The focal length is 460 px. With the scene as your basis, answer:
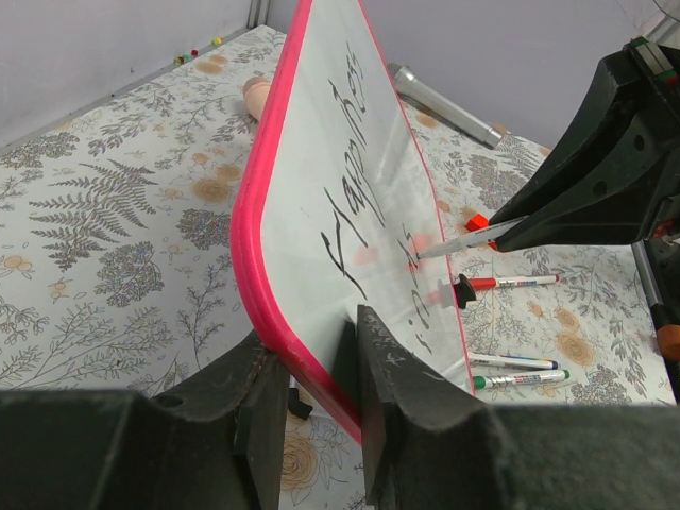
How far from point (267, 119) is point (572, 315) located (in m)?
0.483

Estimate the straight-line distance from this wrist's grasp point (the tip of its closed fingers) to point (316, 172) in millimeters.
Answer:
50

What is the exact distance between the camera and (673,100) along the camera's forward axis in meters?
0.197

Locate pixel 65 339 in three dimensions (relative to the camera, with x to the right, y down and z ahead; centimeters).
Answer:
(-19.5, 6.0, 31.7)

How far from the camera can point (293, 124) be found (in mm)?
151

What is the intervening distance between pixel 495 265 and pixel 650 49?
1.133 feet

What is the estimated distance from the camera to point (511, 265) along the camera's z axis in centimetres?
54.7

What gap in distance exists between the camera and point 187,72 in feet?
2.119

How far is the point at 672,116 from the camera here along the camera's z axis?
7.68 inches

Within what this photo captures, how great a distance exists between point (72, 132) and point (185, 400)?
506 mm

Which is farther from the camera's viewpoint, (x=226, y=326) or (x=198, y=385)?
(x=226, y=326)

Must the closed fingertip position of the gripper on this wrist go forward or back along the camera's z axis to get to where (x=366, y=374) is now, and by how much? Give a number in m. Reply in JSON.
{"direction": "back", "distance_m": 0.050}

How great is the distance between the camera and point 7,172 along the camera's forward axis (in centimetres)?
41.1

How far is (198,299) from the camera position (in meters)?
0.377

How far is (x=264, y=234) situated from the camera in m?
0.108

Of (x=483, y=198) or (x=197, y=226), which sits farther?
(x=483, y=198)

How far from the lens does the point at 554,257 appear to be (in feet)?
1.927

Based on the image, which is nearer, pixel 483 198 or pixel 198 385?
pixel 198 385

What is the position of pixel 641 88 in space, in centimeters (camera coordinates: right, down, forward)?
(13.9, -7.7, 21.4)

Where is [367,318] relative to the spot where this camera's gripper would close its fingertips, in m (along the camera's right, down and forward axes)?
(0.014, -0.003, -0.021)

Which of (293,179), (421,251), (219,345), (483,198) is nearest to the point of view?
(293,179)

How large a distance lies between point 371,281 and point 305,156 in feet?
0.194

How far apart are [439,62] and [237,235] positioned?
0.836 metres

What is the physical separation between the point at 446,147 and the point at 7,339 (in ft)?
2.026

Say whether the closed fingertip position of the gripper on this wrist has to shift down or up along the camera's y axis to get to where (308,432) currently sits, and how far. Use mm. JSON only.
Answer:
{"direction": "down", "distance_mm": 107}

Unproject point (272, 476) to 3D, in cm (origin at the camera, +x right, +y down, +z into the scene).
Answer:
(-1.4, 4.7, 9.6)

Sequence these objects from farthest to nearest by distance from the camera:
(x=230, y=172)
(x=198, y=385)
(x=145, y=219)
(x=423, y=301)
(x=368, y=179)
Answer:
(x=230, y=172)
(x=145, y=219)
(x=423, y=301)
(x=368, y=179)
(x=198, y=385)
